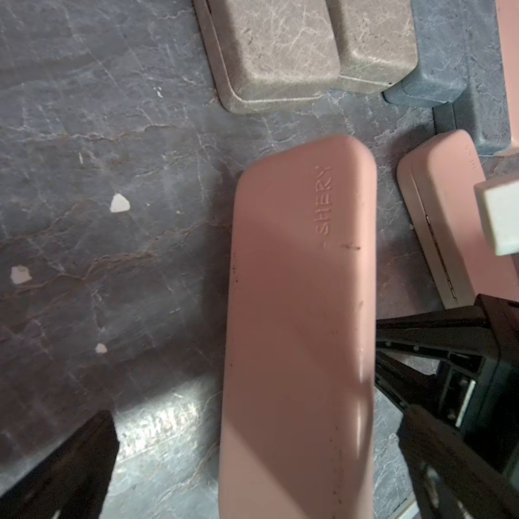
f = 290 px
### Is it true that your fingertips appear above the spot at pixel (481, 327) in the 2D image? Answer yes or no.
No.

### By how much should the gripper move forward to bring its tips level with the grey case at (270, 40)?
0.111 meters from the fingertips.

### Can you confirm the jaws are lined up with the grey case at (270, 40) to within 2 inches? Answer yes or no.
No

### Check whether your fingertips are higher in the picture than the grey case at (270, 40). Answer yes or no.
No.

